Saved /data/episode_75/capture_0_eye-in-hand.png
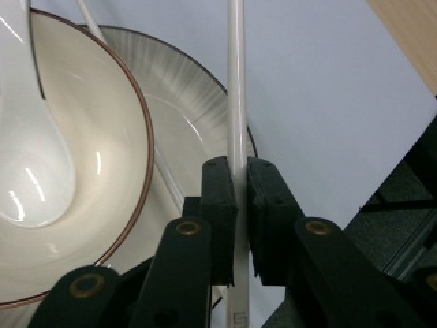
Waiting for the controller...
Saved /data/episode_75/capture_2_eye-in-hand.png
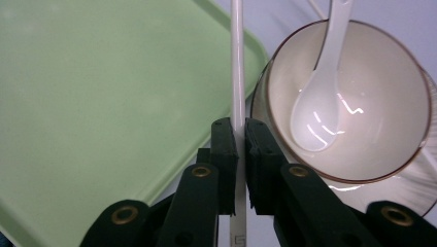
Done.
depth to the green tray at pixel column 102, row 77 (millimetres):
210
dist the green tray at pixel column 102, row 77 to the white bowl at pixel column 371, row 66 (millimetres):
234
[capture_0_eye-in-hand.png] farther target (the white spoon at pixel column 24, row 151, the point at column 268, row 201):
white spoon at pixel column 24, row 151
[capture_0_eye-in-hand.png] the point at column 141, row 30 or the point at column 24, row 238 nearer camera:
point at column 24, row 238
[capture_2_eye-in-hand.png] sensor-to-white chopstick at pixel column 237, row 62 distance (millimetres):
85
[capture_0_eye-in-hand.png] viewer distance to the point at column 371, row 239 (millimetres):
1001
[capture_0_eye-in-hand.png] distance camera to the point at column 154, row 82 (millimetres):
181
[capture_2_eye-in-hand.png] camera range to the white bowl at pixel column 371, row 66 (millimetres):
177
